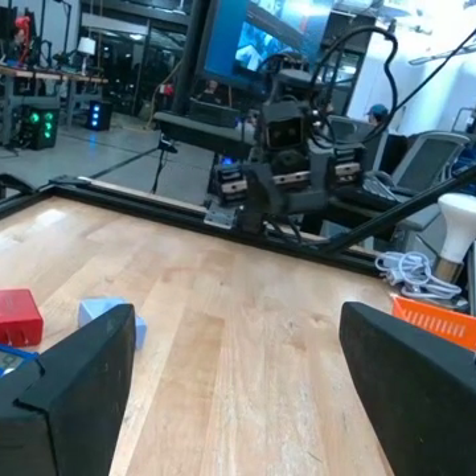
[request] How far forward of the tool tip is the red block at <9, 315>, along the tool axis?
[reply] Roughly 22.6cm ahead of the tips.
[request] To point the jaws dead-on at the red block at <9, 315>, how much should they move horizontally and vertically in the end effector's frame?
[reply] The gripper should go 17.1cm to the left and 12.8cm down.
